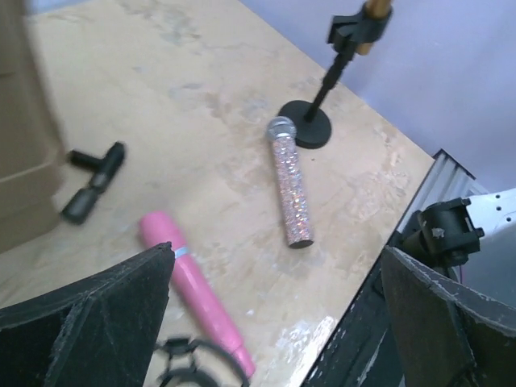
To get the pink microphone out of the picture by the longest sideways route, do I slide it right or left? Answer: Right.
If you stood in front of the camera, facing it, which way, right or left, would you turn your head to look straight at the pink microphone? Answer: Right.
